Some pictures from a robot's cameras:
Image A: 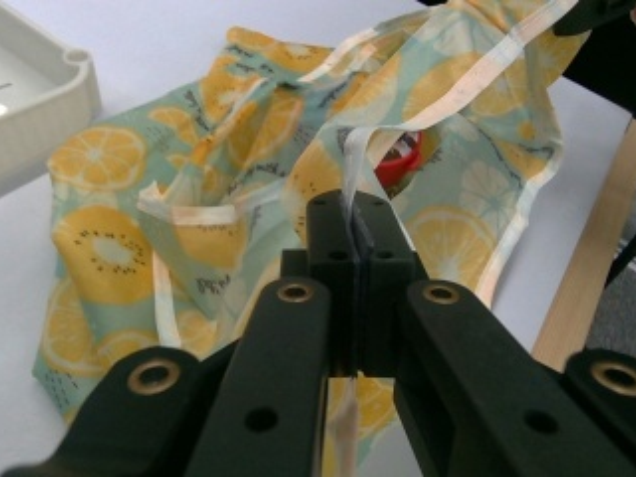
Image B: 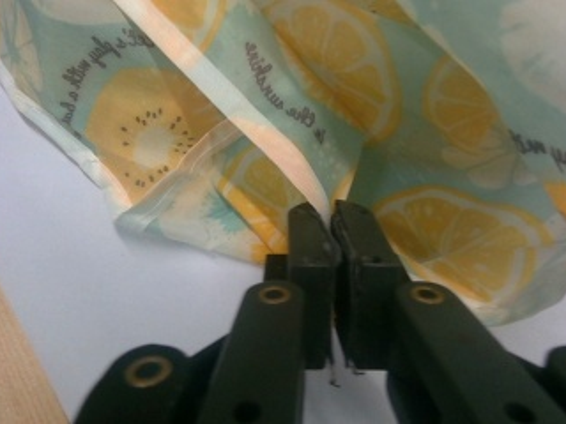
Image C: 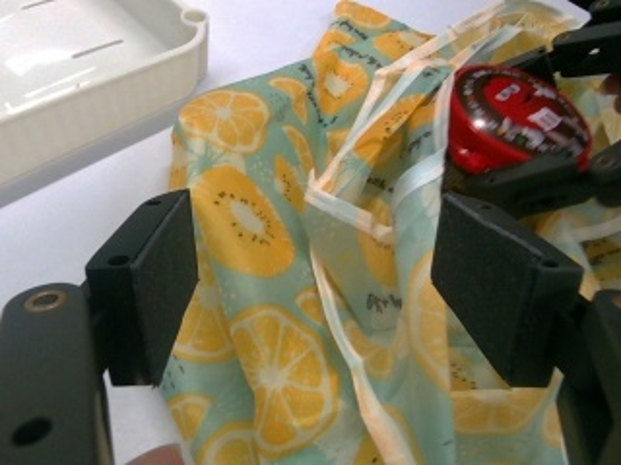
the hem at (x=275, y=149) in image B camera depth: 99mm
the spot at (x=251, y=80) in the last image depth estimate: 214mm
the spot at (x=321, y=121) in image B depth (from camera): 104mm
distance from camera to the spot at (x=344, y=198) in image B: 111mm
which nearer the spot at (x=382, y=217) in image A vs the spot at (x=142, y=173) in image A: the spot at (x=382, y=217) in image A
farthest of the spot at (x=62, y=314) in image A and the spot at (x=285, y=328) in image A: the spot at (x=62, y=314) in image A
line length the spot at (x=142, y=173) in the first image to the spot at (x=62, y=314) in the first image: 74mm
